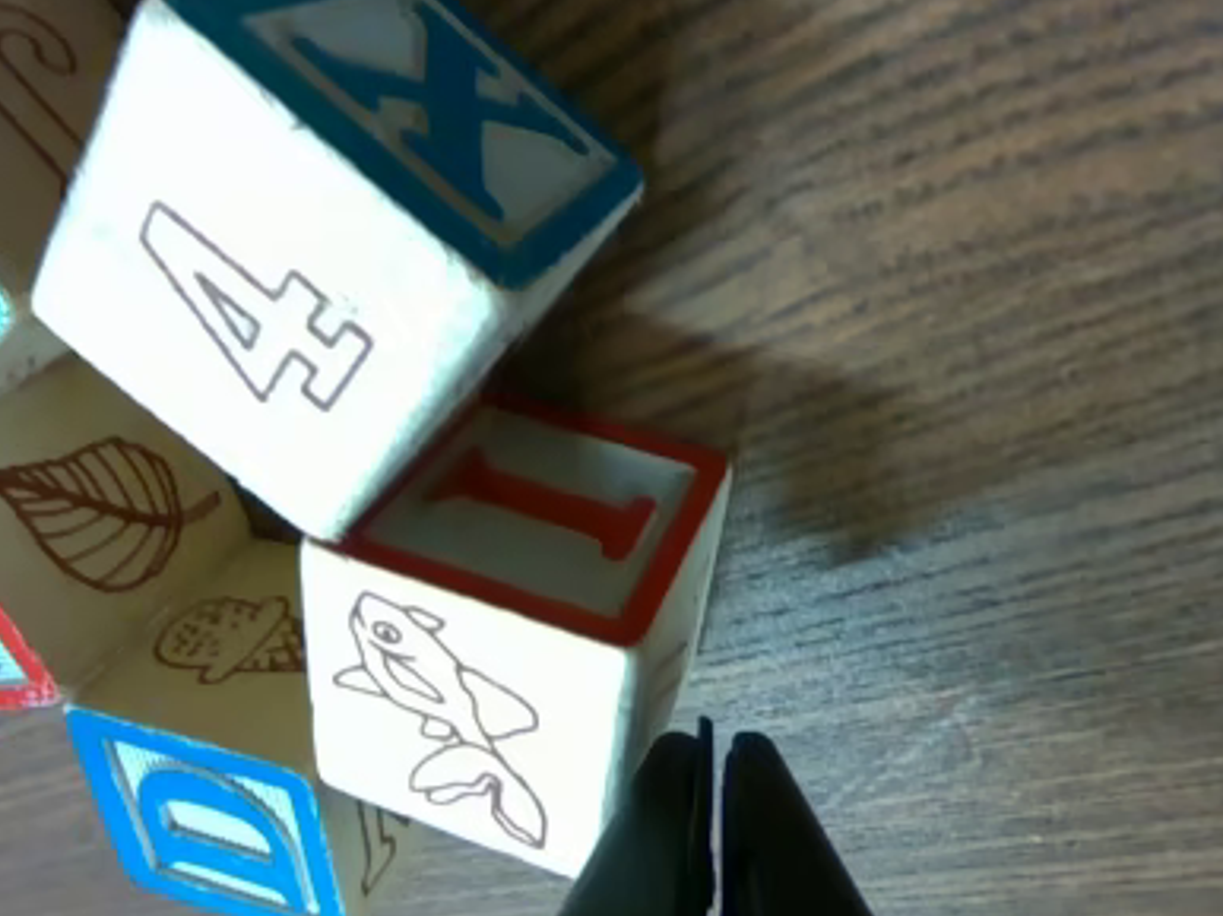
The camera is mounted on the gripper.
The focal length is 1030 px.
If the image were flipped top to bottom before planning, on which side, right or left, would the blue-print cube near column 242, row 838 appear?

left

Which statement about distance from the camera is false: the pale wooden cube near column 350, row 194 is nearer or the blue-print cube near column 242, row 838 is nearer?

the blue-print cube is nearer

Of two statements, 'the blue-print cube near column 242, row 838 is left of the centre' and 'the blue-print cube near column 242, row 838 is right of the centre', which is true, the second or the first?

the first

